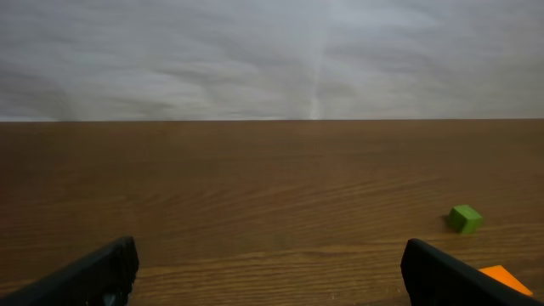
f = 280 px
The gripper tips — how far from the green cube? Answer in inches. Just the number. 14.9
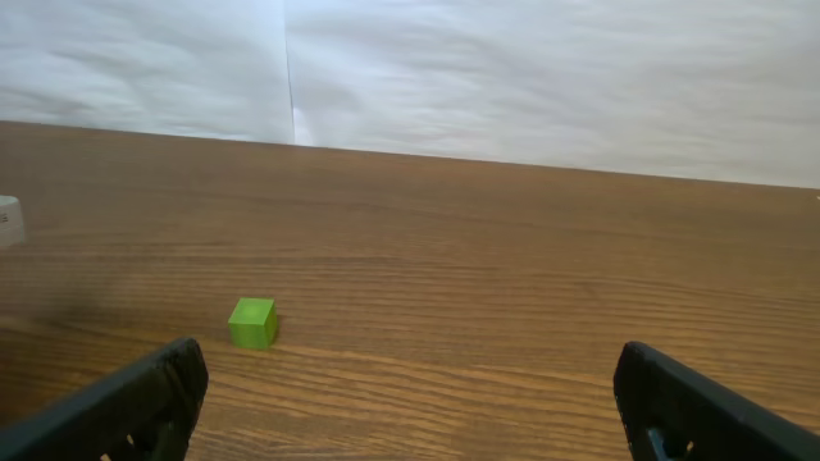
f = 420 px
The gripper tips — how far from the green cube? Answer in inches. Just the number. 9.3
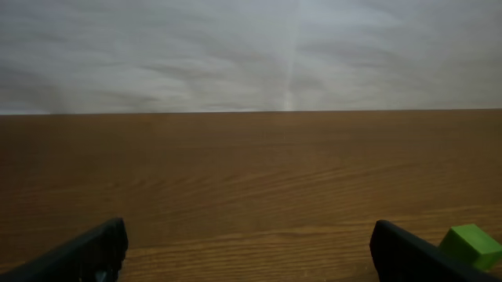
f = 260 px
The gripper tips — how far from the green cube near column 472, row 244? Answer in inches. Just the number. 8.8
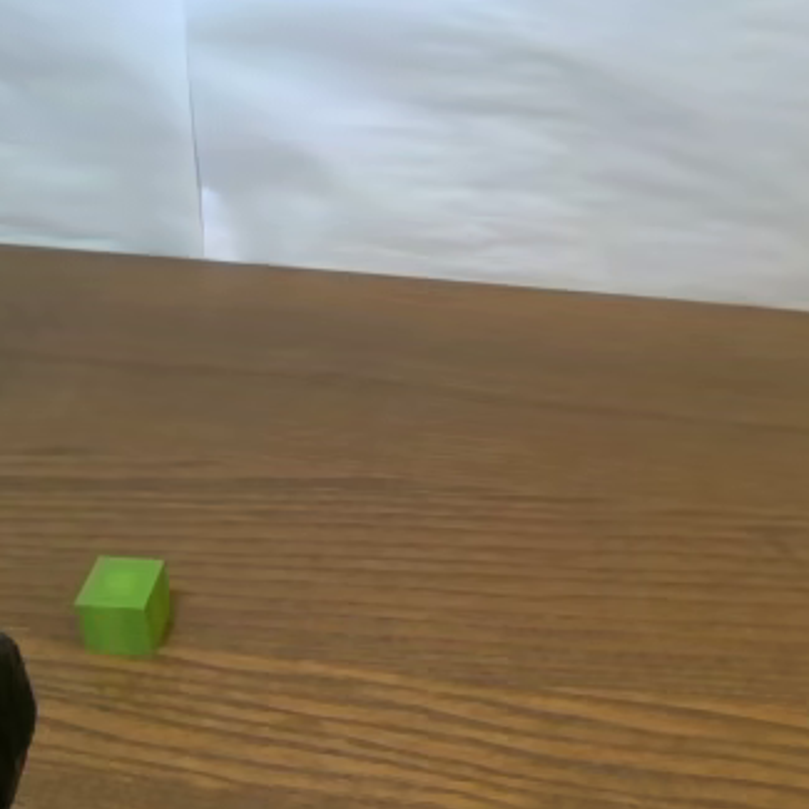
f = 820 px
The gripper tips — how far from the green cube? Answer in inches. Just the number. 9.3
